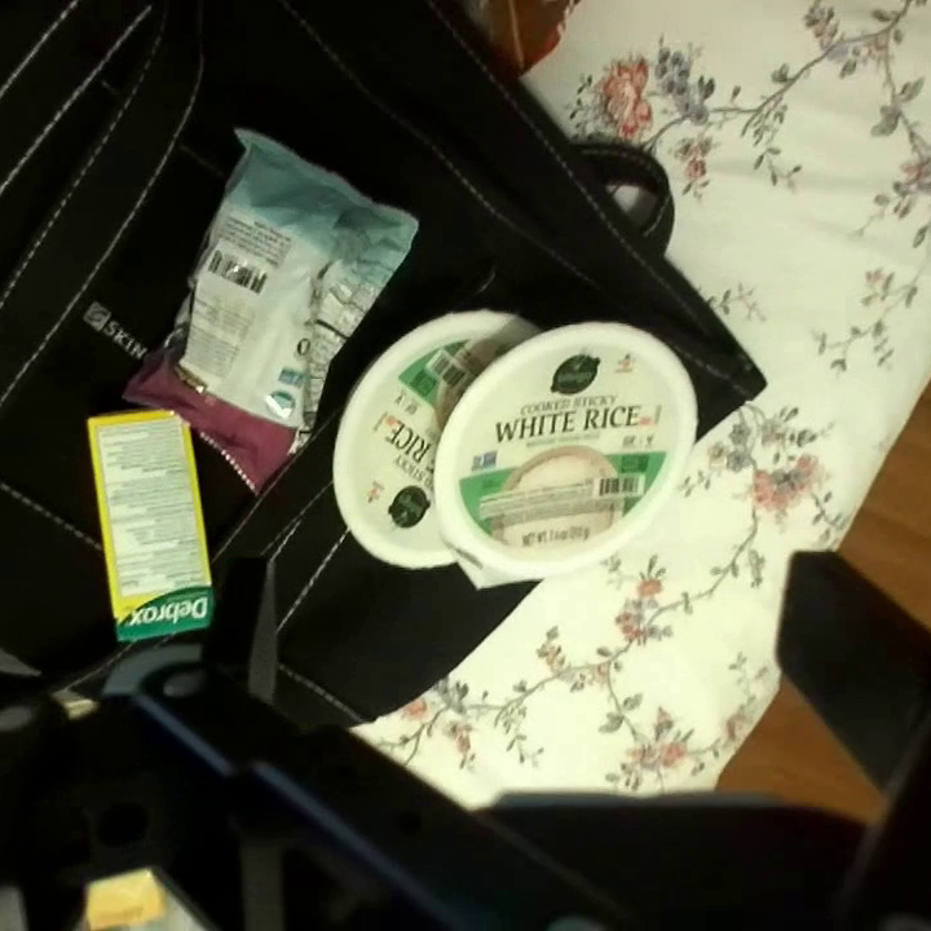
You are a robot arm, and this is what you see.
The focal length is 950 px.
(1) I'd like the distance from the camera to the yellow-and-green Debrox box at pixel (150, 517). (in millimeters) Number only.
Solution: 439
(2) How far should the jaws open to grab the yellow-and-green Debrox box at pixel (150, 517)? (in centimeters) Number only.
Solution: 4.6
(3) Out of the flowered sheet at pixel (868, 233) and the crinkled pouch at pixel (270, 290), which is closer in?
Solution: crinkled pouch
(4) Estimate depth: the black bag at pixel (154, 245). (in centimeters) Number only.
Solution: 45.4
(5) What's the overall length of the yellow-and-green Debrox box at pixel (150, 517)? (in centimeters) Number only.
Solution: 10.4
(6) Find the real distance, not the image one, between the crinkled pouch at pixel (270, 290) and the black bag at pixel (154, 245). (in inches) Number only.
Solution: 3.5
